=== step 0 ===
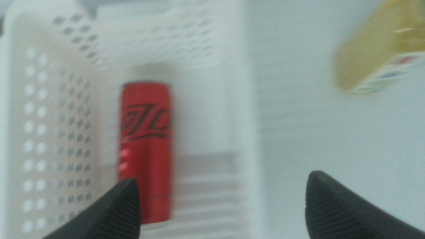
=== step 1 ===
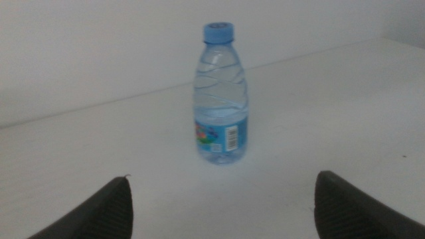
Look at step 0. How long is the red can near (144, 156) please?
It measures roughly 0.128m.
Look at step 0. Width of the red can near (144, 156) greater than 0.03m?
Yes.
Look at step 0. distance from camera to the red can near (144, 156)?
Estimated at 0.266m.
